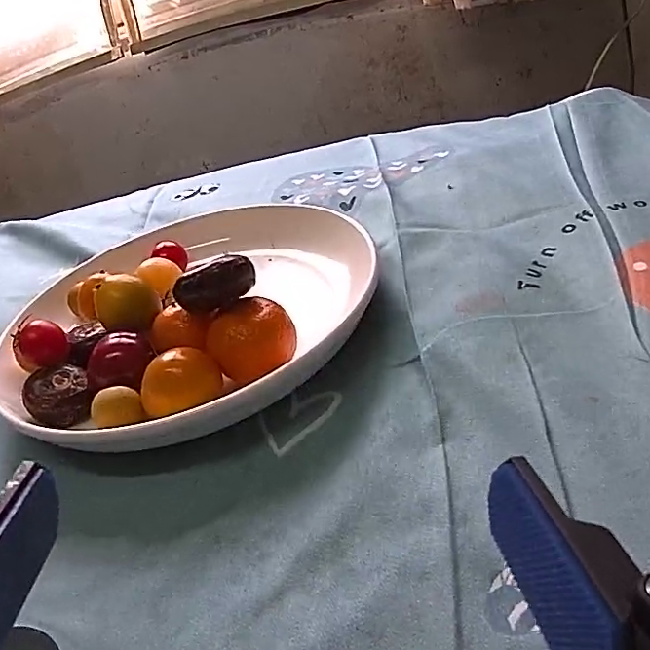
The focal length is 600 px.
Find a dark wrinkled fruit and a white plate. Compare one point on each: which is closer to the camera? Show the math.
Dark wrinkled fruit: pixel (212, 286), depth ≈ 29.9 cm
White plate: pixel (315, 260), depth ≈ 40.6 cm
Compare the depths: 29.9 < 40.6
Closer to the camera: dark wrinkled fruit
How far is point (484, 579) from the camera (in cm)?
18.0
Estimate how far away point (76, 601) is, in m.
0.223
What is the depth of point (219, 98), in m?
1.079
